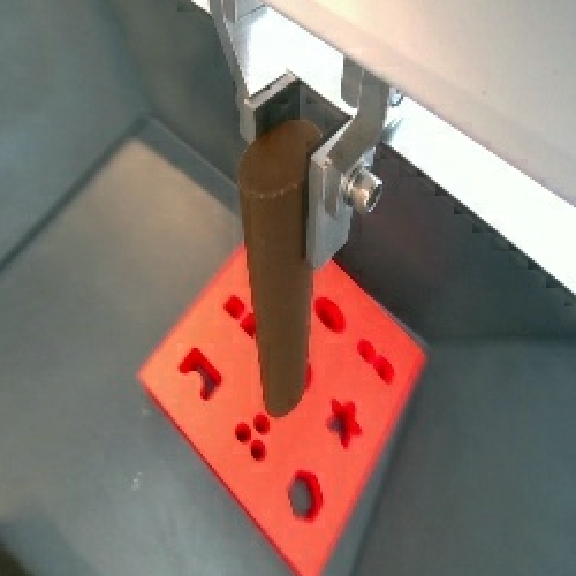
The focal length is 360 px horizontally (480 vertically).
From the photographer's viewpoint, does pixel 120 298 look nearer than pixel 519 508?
No

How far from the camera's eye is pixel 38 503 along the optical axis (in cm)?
35.6

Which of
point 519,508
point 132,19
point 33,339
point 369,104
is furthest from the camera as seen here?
point 132,19

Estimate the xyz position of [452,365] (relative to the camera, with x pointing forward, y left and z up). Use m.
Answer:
(0.452, -0.206, -0.073)

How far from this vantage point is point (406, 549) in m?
0.361

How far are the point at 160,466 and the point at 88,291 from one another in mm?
186

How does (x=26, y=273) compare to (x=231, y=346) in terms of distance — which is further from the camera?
(x=26, y=273)

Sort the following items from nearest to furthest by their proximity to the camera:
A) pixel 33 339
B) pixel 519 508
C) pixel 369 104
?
pixel 369 104 → pixel 519 508 → pixel 33 339

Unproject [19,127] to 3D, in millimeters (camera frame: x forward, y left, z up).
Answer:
(415, 317, 142)

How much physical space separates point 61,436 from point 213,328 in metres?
0.184

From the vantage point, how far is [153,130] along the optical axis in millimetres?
539

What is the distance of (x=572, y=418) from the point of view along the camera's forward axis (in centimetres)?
34.4

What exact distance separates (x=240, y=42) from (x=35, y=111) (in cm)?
43.6

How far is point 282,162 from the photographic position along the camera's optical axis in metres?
0.125

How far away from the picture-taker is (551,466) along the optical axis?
0.332 meters

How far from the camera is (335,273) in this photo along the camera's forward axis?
446 millimetres

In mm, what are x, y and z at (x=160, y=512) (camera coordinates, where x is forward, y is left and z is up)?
(371, 134, -177)

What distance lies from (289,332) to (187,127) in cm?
42.5

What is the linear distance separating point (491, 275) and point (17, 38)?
557mm

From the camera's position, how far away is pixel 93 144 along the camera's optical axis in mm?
493

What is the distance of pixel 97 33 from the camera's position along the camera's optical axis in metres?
0.458

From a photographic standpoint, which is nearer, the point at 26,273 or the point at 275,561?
the point at 275,561

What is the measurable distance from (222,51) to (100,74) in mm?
178
